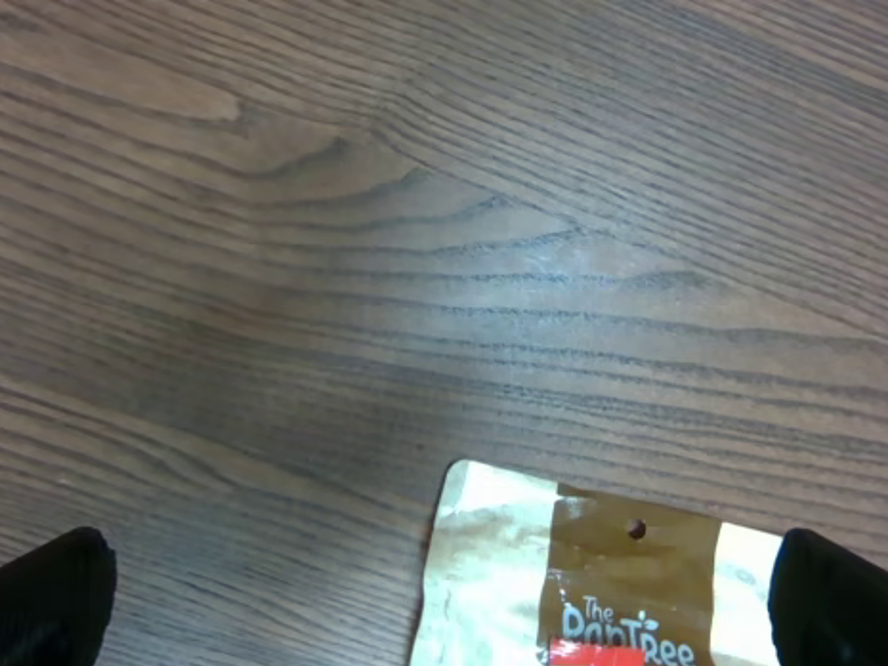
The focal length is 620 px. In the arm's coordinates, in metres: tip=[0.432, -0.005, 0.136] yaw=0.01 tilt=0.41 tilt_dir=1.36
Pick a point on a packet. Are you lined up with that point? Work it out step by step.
Packet: at (581, 565)
Spot straight below the gripper: (397, 410)
Offset right in the picture: about 0.073 m
Offset up in the picture: about -0.063 m
Picture right, in the arm's axes = (cos(yaw), sin(yaw)) = (cos(0.01), sin(0.01)) = (1.000, 0.010)
Picture up, in the arm's axes = (-sin(yaw), cos(yaw)) = (-0.010, 1.000)
Move = offset right * picture right + offset up * picture up = 0.073 * (1.000, 0.010) + (-0.063) * (-0.010, 1.000) = (0.074, -0.062) m
Goal = tip + move = (0.432, -0.005) + (0.074, -0.062) = (0.506, -0.067) m
Distance to move = sqrt(0.074^2 + (-0.062)^2) = 0.097 m
Lined up (within 0.02 m)? 0.097 >= 0.02, so no
